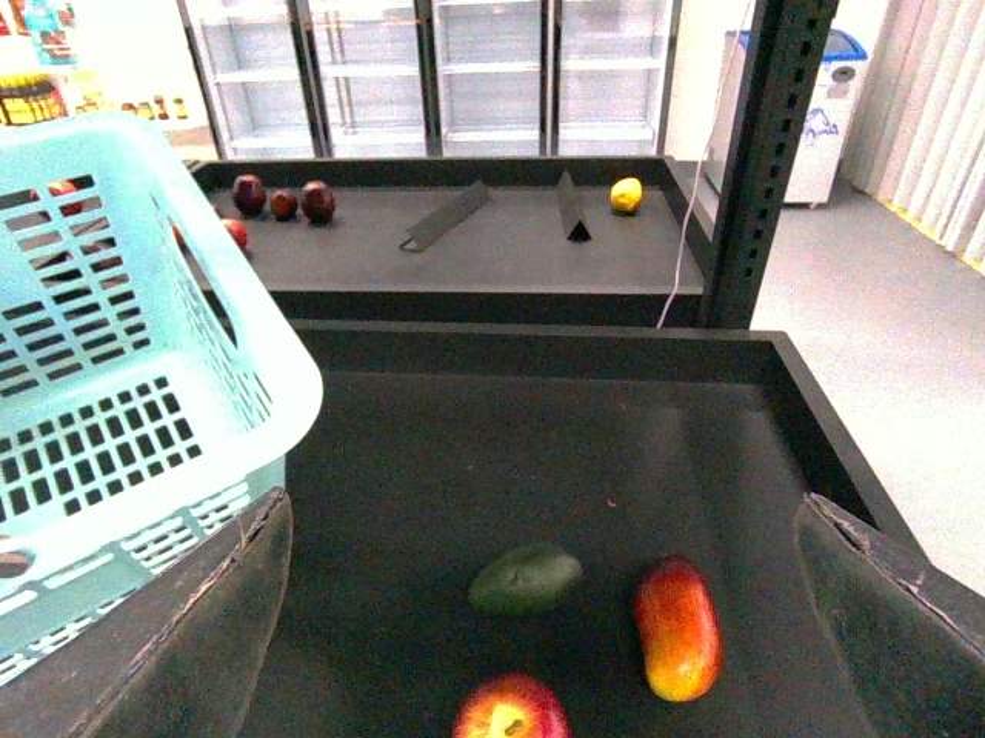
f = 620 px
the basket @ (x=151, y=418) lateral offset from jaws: left by 27 cm
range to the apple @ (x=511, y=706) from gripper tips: 36 cm
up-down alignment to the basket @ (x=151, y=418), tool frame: down by 19 cm
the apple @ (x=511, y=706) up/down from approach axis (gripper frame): down by 32 cm
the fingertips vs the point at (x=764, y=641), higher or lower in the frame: higher
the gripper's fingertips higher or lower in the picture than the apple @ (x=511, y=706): higher
